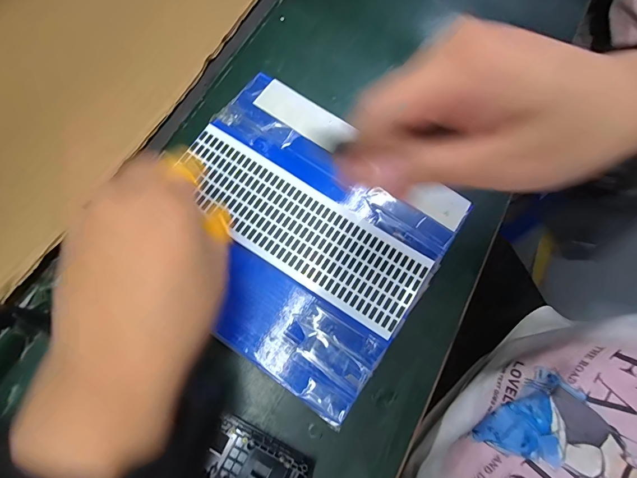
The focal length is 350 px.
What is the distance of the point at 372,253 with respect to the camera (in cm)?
25.5

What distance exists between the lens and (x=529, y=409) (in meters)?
0.215

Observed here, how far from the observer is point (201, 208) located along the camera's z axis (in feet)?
0.852

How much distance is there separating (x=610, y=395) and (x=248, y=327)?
0.708 feet

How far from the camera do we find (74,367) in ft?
0.425

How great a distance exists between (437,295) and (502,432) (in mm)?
93

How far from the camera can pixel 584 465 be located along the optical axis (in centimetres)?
18.2

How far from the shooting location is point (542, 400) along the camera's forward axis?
0.211 meters

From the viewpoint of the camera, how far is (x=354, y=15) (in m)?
0.340

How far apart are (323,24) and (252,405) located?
331mm

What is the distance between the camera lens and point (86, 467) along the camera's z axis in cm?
11.5

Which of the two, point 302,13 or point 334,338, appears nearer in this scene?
point 334,338

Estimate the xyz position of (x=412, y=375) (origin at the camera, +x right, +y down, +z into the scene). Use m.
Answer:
(0.067, 0.096, 0.247)

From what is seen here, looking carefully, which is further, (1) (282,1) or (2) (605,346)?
(1) (282,1)

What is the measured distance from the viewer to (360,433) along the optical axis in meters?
0.235

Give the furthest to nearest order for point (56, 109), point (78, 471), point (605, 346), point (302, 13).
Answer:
point (302, 13) → point (56, 109) → point (605, 346) → point (78, 471)

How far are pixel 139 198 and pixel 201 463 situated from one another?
0.564ft

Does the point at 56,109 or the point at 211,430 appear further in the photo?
the point at 56,109

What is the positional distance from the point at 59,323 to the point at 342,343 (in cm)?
16.2

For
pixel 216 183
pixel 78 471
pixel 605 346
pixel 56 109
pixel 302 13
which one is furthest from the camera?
pixel 302 13

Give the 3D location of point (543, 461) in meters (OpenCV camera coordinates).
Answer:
(0.123, 0.121, 0.191)

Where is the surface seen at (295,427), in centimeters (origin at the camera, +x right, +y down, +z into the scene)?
(-1.5, 12.6, 23.5)

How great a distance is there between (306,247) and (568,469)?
19.4cm
